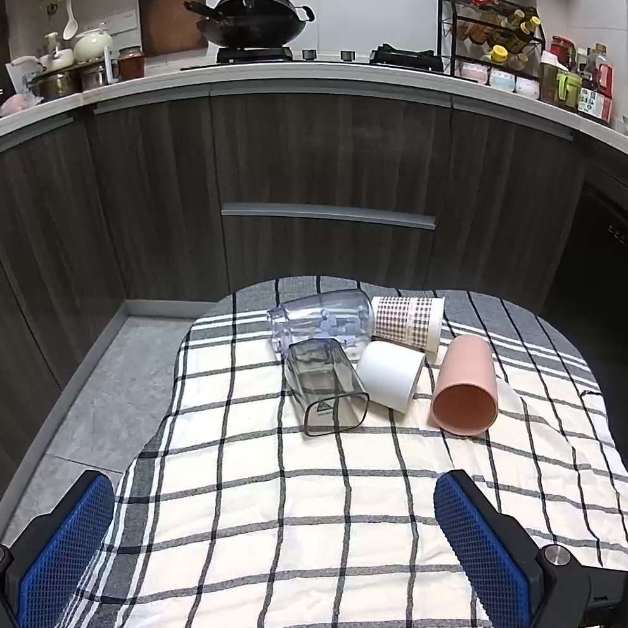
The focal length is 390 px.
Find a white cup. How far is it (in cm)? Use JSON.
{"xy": [389, 369], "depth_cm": 38.4}
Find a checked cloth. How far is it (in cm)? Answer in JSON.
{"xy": [276, 594], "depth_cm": 27.6}
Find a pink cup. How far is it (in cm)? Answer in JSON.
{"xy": [462, 406], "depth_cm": 39.1}
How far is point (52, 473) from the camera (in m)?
0.894
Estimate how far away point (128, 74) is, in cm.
107.9
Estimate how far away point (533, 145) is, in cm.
71.2
